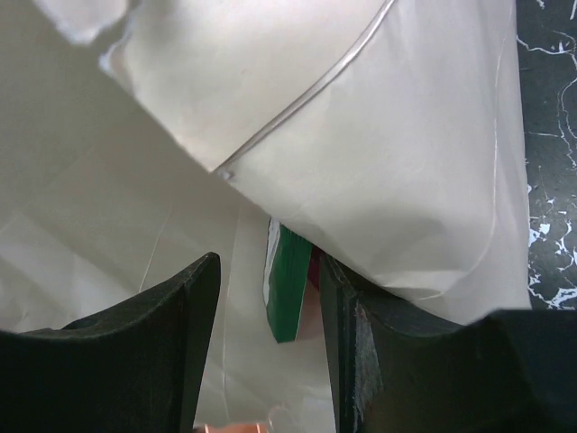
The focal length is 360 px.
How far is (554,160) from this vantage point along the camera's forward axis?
0.829 ft

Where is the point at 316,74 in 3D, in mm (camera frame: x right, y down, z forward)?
(7, -39, 94)

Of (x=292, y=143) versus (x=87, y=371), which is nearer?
(x=87, y=371)

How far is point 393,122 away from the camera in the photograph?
3.86 inches

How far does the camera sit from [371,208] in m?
0.101

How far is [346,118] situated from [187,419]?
9.4 cm

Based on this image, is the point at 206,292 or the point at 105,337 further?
the point at 206,292

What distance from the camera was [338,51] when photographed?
93 mm

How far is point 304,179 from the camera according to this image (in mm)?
101

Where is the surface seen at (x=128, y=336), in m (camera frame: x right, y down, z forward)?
(-0.027, 0.020, 0.060)

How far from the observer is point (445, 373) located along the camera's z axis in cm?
4.6

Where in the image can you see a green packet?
(290,289)

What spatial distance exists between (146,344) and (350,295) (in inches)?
2.05

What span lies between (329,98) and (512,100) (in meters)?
0.231

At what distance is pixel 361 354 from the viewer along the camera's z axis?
7.7 centimetres

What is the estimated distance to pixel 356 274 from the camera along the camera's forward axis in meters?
0.114
